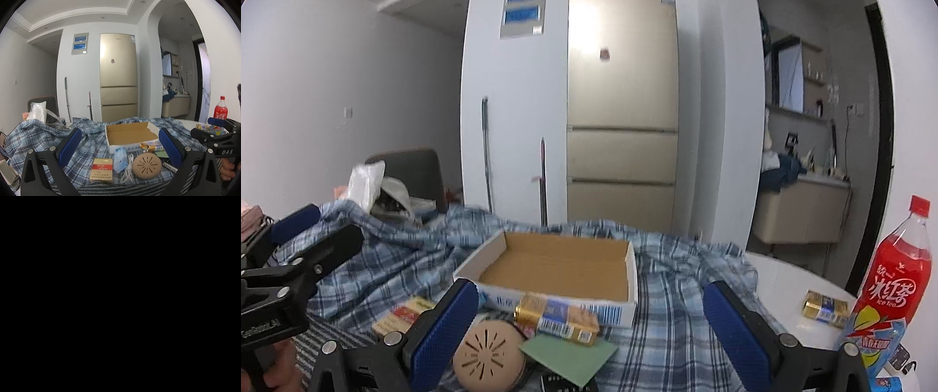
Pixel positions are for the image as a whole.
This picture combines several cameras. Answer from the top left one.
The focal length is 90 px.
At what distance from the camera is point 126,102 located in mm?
1300

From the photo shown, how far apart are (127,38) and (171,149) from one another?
4.812 ft

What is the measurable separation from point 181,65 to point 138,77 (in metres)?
1.326

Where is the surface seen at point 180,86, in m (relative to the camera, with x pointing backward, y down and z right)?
(-1.990, -0.399, 1.530)

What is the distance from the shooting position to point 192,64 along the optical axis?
1547 millimetres

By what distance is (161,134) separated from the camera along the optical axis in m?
0.099

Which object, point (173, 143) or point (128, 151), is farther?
point (128, 151)

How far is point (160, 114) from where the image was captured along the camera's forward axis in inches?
60.18

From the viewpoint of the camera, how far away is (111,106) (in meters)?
1.269

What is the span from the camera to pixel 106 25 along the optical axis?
1492 mm

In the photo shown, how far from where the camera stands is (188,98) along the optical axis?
157.1 centimetres

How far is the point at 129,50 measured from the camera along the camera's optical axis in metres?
1.185

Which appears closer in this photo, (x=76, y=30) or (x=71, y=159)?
(x=71, y=159)

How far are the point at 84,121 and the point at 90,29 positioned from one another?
6.363 feet

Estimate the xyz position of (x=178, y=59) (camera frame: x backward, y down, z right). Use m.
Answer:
(-1.881, -1.091, 1.508)

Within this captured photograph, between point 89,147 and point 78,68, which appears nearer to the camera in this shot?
point 89,147

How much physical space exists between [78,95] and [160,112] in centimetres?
155.3
